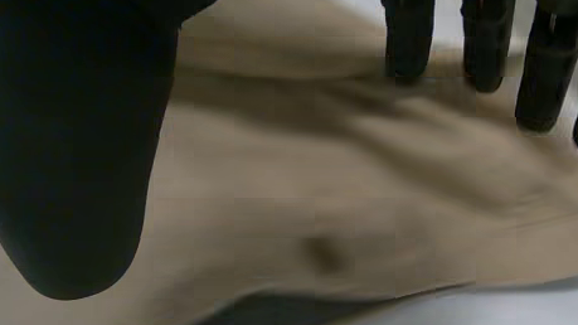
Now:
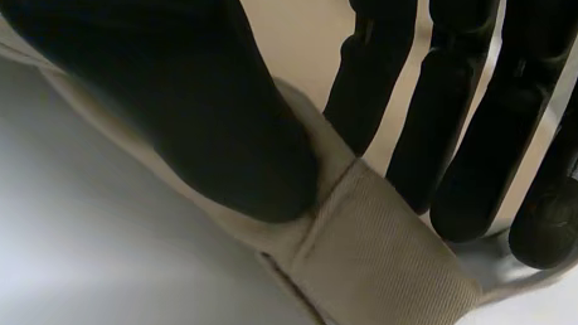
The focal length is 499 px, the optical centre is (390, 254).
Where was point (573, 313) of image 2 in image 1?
out of view
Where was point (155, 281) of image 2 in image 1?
out of view
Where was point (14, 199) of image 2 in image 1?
out of view
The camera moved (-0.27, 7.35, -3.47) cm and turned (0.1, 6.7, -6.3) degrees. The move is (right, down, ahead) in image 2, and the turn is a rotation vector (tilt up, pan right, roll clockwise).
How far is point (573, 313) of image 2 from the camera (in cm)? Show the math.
In image 1: out of view, so can't triangulate
Depth ≈ 37.9 cm
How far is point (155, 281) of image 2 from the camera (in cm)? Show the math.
In image 1: out of view, so can't triangulate
Depth ≈ 18.1 cm
